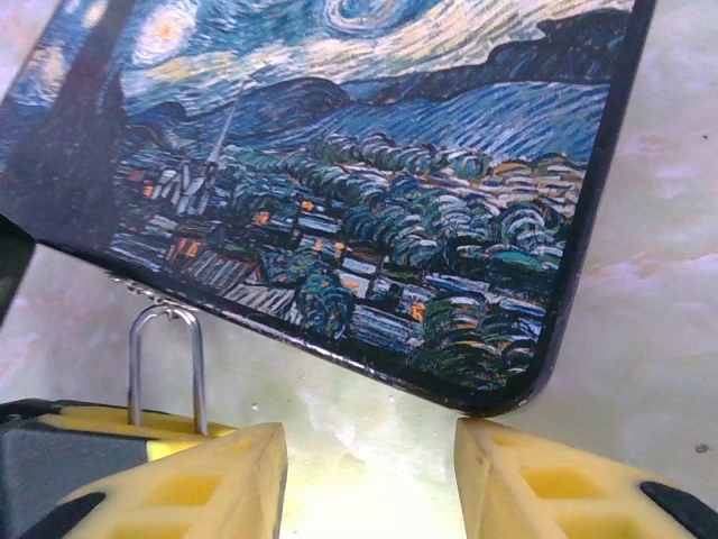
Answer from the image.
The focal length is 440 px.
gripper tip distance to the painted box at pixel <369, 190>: 5.8 centimetres.
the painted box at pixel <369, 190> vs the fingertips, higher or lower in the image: Higher.
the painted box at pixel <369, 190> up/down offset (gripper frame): Up 4.5 centimetres.
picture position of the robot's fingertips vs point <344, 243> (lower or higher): Lower.
